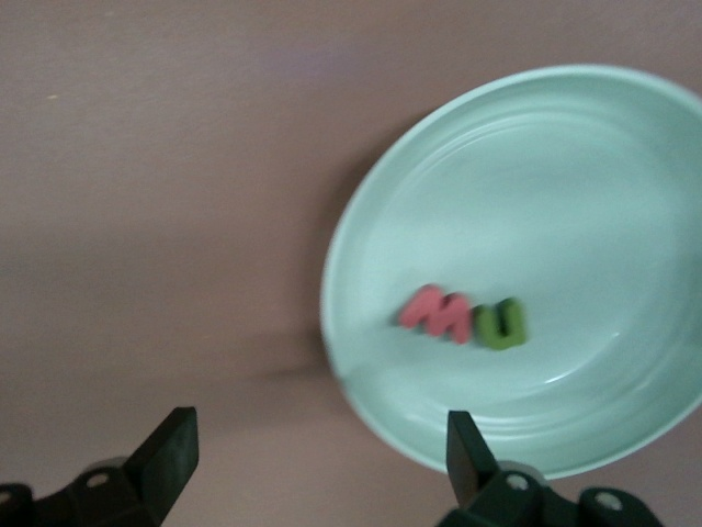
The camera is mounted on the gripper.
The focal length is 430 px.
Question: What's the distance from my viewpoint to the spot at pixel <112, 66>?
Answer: 18 cm

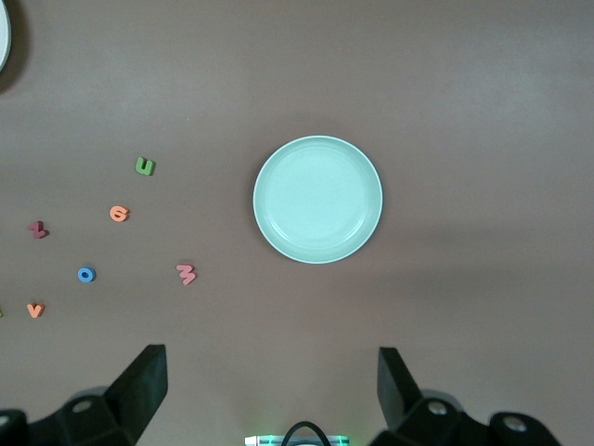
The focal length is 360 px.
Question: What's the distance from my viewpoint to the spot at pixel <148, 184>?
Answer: 57 cm

